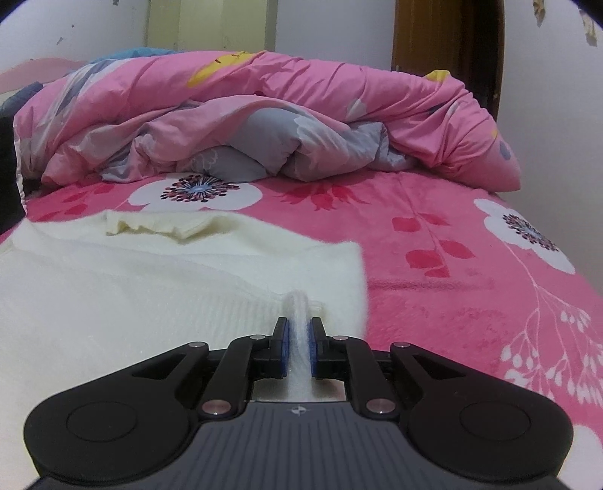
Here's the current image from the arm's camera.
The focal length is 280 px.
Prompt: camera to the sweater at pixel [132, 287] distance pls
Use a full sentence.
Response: Relative to the camera, the sweater at pixel [132, 287] sits at a depth of 16.6 centimetres.

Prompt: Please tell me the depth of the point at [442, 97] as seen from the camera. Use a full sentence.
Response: The point at [442, 97] appears at a camera distance of 51.0 centimetres.

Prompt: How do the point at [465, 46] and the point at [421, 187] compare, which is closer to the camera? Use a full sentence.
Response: In the depth comparison of the point at [465, 46] and the point at [421, 187], the closer one is the point at [421, 187].

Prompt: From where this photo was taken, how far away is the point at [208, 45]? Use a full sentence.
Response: As far as I can tell, the point at [208, 45] is 160.9 centimetres from the camera.

